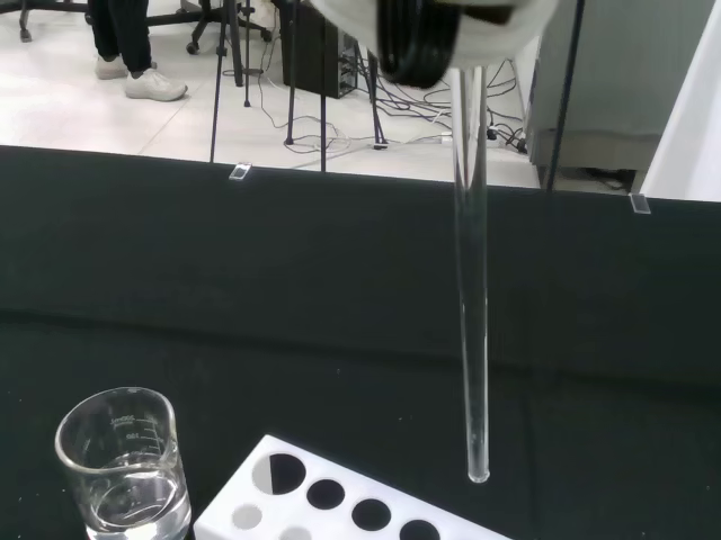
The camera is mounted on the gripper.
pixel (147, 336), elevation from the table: 0.0 cm
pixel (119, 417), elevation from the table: 7.4 cm
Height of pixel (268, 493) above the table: 8.5 cm
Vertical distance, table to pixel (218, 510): 8.5 cm
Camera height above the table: 41.5 cm
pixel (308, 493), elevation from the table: 8.5 cm
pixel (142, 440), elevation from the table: 5.1 cm
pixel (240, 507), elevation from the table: 8.4 cm
